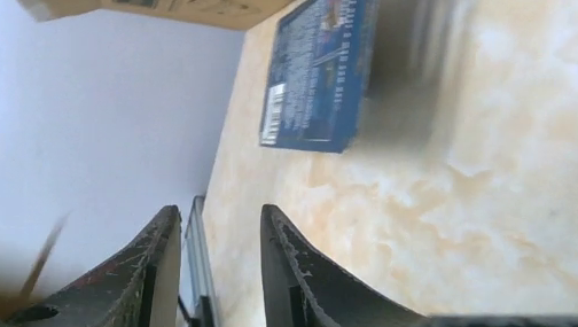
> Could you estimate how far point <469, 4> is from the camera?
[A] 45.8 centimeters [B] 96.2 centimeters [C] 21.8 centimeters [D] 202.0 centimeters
[C] 21.8 centimeters
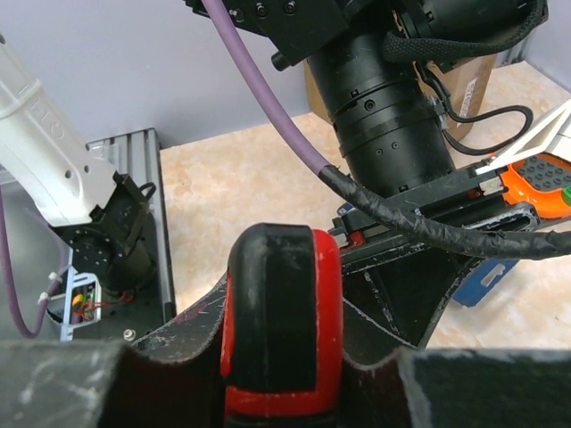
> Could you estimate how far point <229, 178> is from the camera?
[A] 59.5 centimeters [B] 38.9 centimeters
[A] 59.5 centimeters
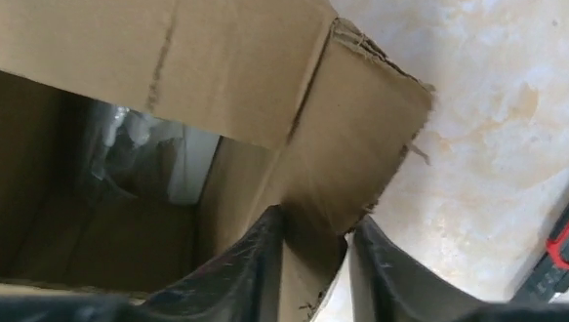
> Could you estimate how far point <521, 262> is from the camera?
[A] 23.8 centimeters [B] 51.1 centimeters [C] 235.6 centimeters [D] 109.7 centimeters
[A] 23.8 centimeters
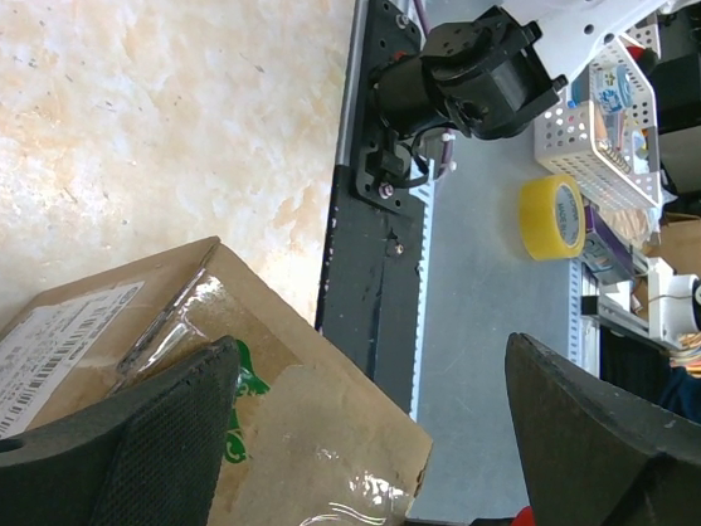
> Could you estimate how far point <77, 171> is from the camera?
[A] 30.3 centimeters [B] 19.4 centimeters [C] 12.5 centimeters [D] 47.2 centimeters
[A] 30.3 centimeters
